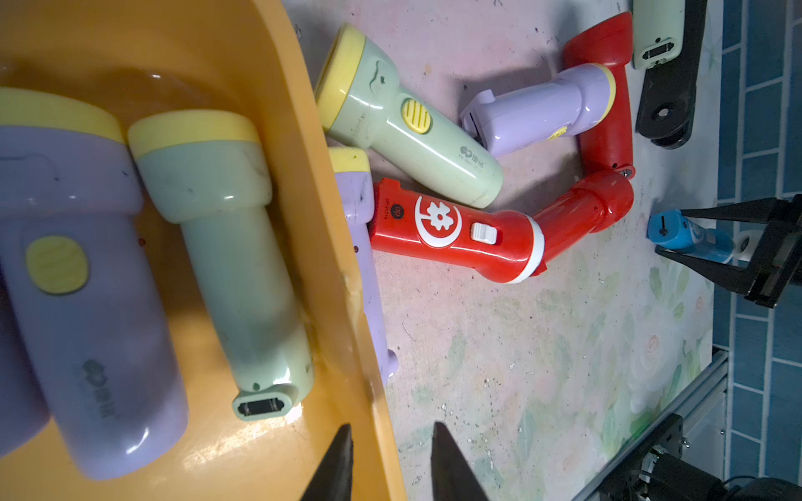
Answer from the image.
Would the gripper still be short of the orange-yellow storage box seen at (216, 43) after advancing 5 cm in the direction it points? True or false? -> true
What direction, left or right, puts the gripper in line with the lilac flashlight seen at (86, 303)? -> left
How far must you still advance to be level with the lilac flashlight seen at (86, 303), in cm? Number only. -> 1.6
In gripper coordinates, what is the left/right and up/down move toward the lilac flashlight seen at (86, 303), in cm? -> left by 10.1, up by 3.7
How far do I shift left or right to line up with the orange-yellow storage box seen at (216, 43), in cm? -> left by 6.6
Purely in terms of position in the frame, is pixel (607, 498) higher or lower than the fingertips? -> lower
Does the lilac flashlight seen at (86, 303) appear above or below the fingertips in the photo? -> above
